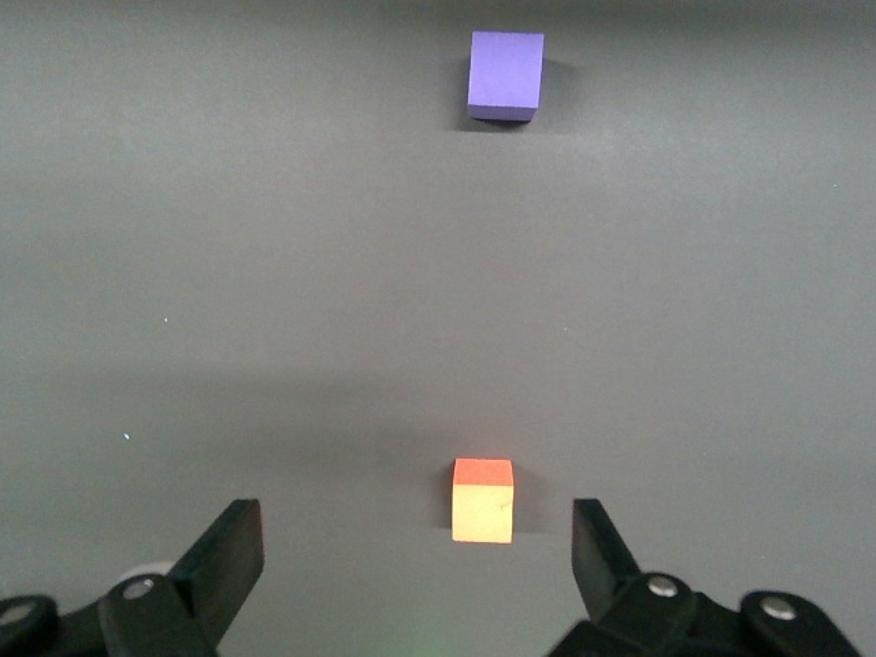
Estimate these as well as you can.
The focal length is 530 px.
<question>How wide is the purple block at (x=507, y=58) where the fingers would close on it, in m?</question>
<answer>I'd say 0.060 m.</answer>
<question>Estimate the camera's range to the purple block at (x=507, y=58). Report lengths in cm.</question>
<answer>Somewhere near 44.8 cm.</answer>
